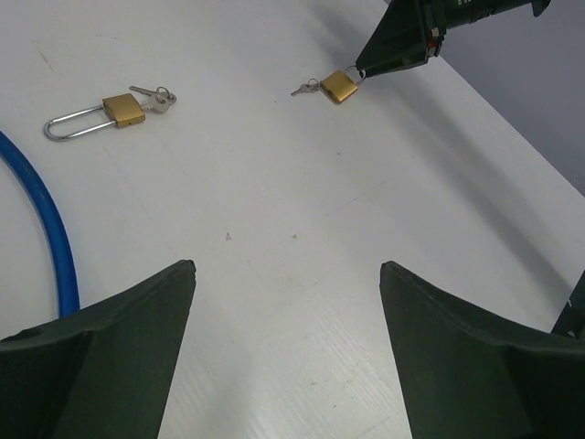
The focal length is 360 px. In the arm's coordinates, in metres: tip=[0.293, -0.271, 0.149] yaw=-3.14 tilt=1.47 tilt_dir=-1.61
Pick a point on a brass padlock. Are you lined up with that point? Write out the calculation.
Brass padlock: pixel (338, 86)
Spot straight below the gripper: (221, 348)
Gap right in the image ≈ 0.108 m
Gap up in the image ≈ 0.330 m
Image right, in the arm's axes = (cos(yaw), sin(yaw)) = (cos(-3.14), sin(-3.14)) = (-1.000, -0.002)
Image up, in the arm's axes = (-sin(yaw), cos(yaw)) = (0.002, -1.000)
Move = gap right × image right + gap up × image up = 0.108 × (-1.000, -0.002) + 0.330 × (0.002, -1.000) = (-0.107, -0.330) m
Goal = tip + move = (0.293, -0.271) + (-0.107, -0.330) = (0.186, -0.601) m
Distance to move = √((-0.107)² + (-0.330)²) = 0.347 m
Lined up (within 0.02 m)? 0.347 ≥ 0.02, so no
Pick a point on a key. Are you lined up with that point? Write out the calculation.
Key: pixel (312, 86)
Spot straight below the gripper: (221, 348)
Gap right in the image ≈ 0.075 m
Gap up in the image ≈ 0.325 m
Image right, in the arm's axes = (cos(yaw), sin(yaw)) = (cos(-3.14), sin(-3.14)) = (-1.000, -0.002)
Image up, in the arm's axes = (-sin(yaw), cos(yaw)) = (0.002, -1.000)
Move = gap right × image right + gap up × image up = 0.075 × (-1.000, -0.002) + 0.325 × (0.002, -1.000) = (-0.074, -0.325) m
Goal = tip + move = (0.293, -0.271) + (-0.074, -0.325) = (0.219, -0.596) m
Distance to move = √((-0.074)² + (-0.325)²) = 0.333 m
Lined up (within 0.02 m)? 0.333 ≥ 0.02, so no
